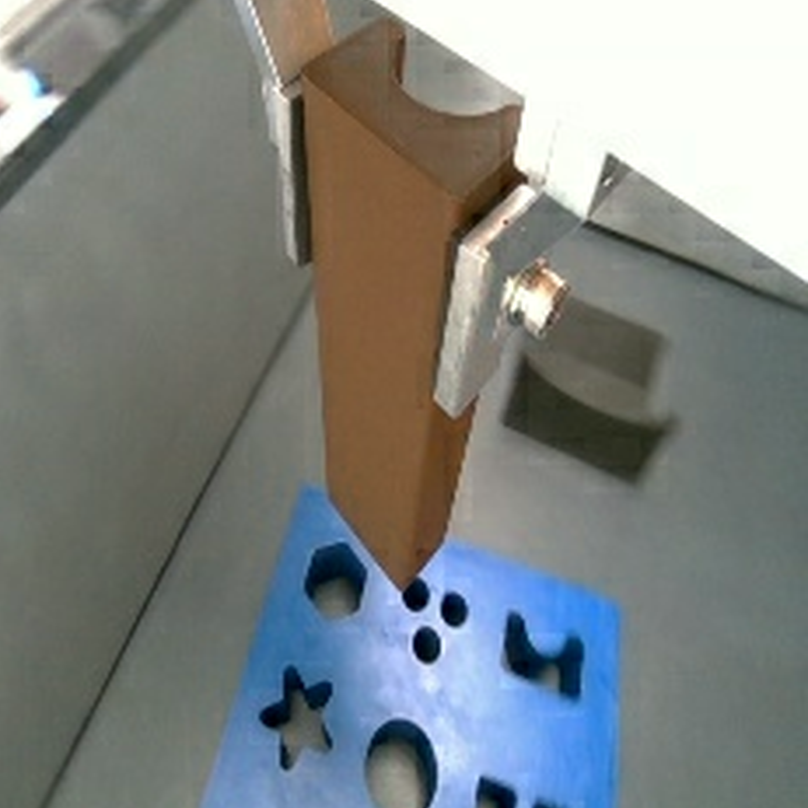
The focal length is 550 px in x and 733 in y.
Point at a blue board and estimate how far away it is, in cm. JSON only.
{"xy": [498, 676], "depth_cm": 34.6}
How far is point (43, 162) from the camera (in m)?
0.386
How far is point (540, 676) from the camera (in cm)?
39.2
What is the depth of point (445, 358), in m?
0.129
